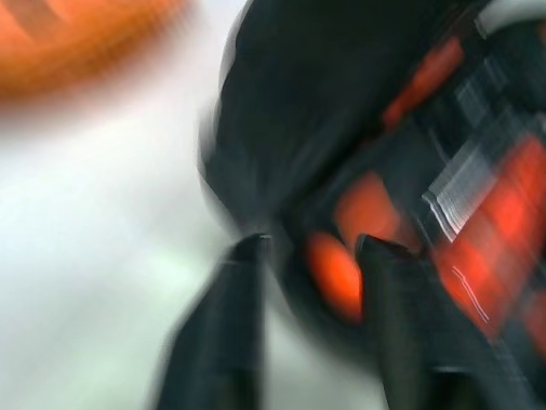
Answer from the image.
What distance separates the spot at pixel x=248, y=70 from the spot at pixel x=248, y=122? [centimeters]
It comes to 1.4 cm.

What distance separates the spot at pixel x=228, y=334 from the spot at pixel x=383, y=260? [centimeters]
It comes to 3.3 cm.

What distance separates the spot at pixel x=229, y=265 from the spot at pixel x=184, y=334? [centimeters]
It comes to 1.7 cm.

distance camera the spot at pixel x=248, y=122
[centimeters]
Maybe 11.8 cm.

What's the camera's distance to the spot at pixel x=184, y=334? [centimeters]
Estimated at 6.5 cm.

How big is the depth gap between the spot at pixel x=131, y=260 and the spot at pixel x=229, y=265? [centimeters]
The gap is 11.0 cm.

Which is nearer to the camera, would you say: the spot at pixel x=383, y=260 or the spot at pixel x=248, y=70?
The spot at pixel x=383, y=260, I think.

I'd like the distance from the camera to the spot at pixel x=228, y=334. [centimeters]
6.3 cm or so.

